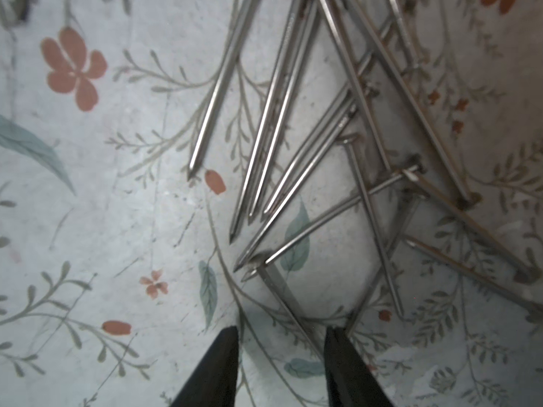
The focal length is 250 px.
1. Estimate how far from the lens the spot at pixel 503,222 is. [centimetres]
Estimated at 9.1 centimetres.
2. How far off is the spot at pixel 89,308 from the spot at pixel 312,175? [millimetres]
Around 98 millimetres, point to point.
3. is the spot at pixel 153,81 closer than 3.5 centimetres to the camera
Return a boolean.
False
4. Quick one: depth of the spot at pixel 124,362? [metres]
About 0.110 metres from the camera.
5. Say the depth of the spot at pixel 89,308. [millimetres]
Around 100 millimetres.
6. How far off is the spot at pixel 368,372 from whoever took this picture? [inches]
Somewhere near 2.7 inches.
